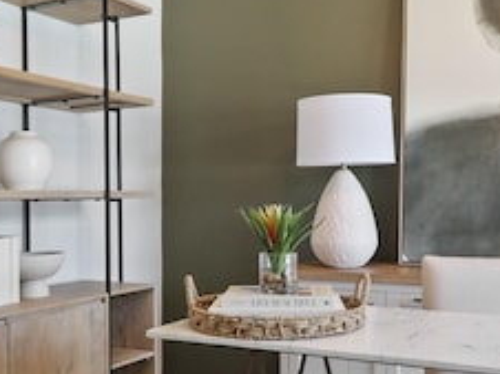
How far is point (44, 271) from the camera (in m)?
2.590
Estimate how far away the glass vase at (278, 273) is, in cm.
183.7
